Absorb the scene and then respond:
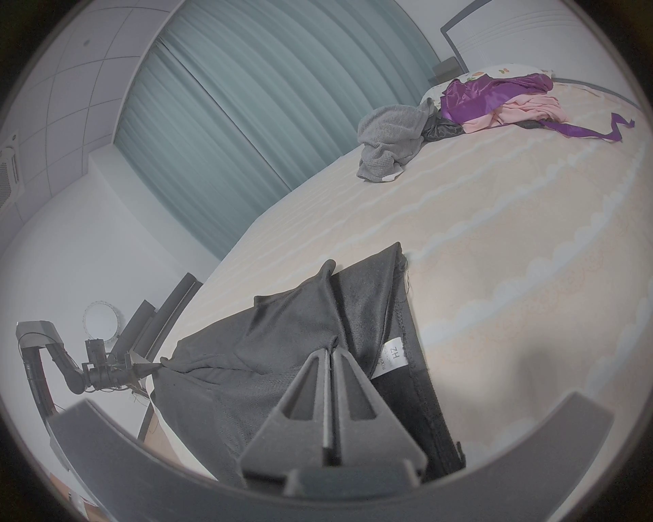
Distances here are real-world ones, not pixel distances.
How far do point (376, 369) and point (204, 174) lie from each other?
2.173 metres

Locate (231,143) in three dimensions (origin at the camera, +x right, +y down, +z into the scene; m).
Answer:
(-0.879, -1.087, 1.327)

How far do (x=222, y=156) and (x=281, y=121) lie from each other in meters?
0.680

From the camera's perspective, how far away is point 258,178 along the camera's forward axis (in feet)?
5.064

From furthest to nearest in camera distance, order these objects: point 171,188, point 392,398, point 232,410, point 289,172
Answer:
point 171,188
point 289,172
point 232,410
point 392,398

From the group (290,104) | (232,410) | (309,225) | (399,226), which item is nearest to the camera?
(232,410)

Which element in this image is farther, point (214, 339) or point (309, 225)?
point (309, 225)

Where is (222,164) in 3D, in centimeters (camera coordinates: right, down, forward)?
(-102.1, -95.5, 145.6)

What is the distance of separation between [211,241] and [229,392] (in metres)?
2.524

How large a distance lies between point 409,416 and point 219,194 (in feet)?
7.092

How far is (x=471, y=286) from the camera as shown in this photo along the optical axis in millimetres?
99

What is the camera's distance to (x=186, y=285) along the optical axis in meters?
1.895

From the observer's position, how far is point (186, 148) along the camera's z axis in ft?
4.413

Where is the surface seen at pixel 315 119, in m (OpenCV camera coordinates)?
(-0.087, -1.134, 1.177)

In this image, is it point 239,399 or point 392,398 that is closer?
point 392,398

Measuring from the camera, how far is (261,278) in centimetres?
34.3

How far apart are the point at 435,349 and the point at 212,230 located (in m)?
2.496

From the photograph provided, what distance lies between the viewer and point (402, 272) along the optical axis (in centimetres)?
14.3

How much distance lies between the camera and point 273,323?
183 millimetres

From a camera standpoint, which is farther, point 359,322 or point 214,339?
point 214,339

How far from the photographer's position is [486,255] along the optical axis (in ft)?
0.338

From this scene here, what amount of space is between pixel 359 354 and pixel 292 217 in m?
0.522

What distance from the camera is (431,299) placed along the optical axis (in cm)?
11.4
